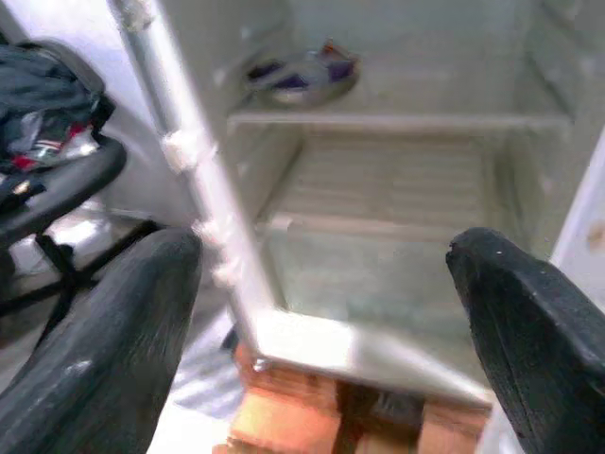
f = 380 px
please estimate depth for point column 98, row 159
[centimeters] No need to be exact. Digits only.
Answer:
86
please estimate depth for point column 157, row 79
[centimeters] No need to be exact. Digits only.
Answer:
38
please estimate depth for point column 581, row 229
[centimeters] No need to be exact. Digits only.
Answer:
22
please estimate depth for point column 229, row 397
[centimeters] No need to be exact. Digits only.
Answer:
86
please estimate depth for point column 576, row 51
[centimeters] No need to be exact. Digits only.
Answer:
38
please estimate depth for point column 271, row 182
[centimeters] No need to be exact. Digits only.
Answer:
61
